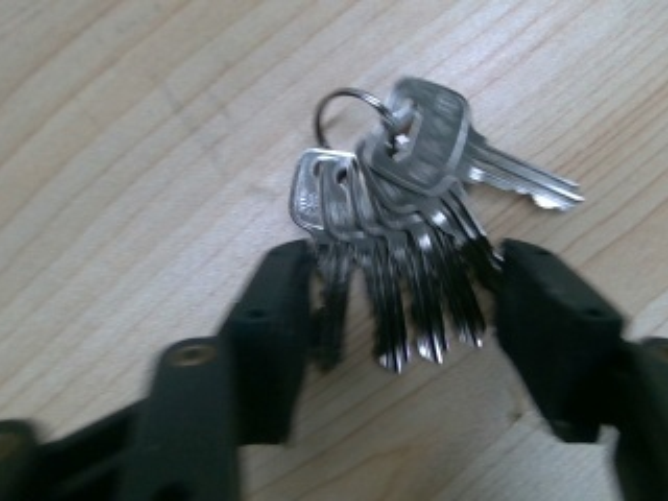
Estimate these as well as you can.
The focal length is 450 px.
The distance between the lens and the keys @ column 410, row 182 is 91mm.
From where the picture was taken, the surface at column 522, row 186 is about 106mm away.
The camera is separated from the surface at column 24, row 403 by 112mm.
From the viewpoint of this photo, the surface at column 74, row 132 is 113mm away.
